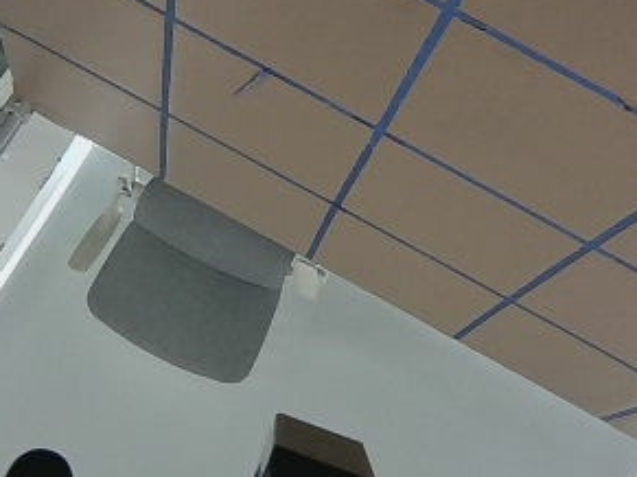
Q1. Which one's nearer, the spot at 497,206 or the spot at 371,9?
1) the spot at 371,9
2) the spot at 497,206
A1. 1

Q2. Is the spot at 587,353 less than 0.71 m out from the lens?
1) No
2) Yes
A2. 1

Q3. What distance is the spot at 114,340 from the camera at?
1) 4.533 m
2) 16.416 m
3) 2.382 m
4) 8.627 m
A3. 3

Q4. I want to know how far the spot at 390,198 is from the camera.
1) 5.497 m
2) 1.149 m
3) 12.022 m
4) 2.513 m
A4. 2

